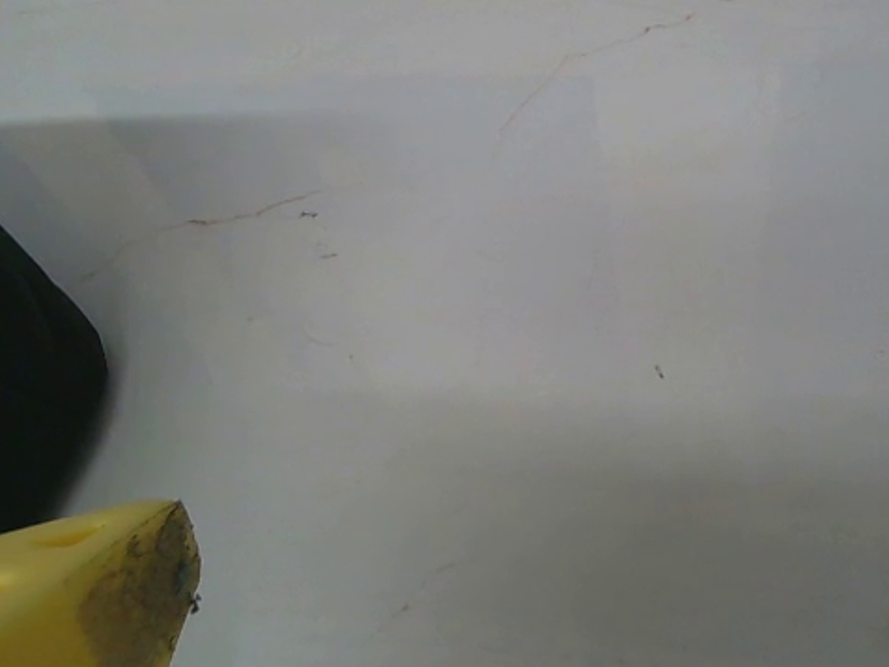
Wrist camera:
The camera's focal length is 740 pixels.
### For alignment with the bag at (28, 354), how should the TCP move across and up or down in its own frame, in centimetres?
left 14.1, down 3.4

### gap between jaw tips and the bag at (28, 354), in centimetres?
17.4

